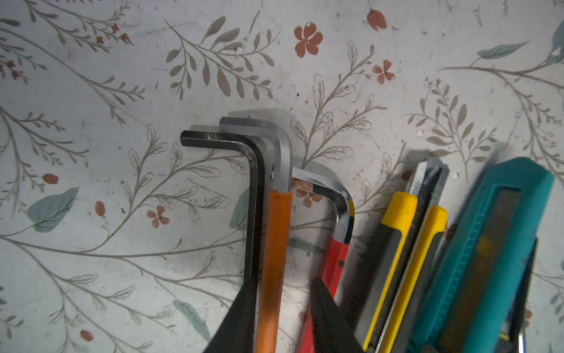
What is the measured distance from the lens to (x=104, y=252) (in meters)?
0.114

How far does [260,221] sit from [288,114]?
2.32 inches

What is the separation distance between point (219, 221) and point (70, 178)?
8.7 centimetres

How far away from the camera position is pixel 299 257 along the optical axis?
0.116 m

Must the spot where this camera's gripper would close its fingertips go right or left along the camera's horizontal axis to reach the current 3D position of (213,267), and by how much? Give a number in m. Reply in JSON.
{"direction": "left", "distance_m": 0.039}

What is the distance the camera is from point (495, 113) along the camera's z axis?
0.369 ft

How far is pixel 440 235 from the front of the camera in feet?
0.339

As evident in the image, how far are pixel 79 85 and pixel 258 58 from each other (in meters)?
0.099

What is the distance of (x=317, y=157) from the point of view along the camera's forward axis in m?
0.113

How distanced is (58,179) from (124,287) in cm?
6.8

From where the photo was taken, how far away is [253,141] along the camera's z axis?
4.28 inches

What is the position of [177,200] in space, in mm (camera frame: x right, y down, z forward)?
(-60, 13, 113)

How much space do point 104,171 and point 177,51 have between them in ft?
0.246

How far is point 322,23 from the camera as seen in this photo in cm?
10.8

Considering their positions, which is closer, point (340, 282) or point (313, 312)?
point (313, 312)

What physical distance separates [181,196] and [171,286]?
0.050 m

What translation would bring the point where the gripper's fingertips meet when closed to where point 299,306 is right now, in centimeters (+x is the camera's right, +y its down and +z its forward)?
(1.1, 2.1, 2.4)

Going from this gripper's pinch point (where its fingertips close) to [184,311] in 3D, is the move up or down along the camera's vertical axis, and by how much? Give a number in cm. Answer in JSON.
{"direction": "down", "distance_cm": 2.3}

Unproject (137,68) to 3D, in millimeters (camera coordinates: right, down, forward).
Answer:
(-80, -55, 108)

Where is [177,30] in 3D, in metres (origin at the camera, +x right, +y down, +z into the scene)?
(-0.057, -0.075, 0.108)

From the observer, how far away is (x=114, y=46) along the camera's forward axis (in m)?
0.108

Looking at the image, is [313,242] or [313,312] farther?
[313,242]

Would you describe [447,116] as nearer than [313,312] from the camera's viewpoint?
No

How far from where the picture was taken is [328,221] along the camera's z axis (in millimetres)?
115

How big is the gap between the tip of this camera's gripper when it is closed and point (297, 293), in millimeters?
29
